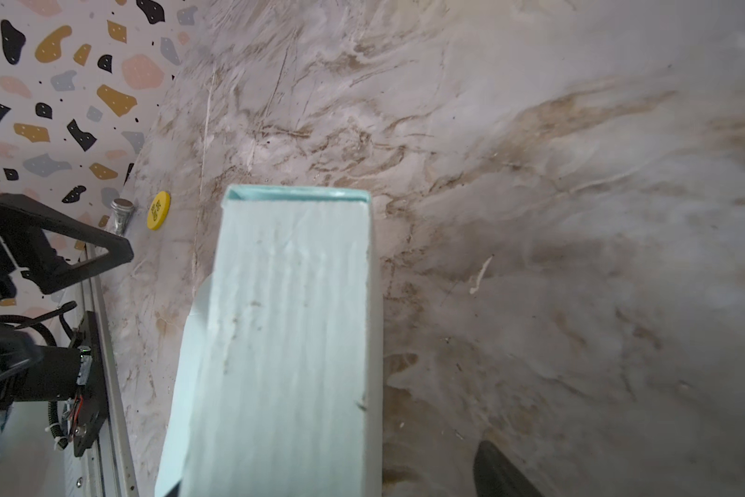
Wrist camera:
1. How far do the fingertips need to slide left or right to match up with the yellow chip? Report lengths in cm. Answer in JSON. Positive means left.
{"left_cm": 24.6}
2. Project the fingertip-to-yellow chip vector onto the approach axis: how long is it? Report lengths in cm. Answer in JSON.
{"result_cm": 34.3}
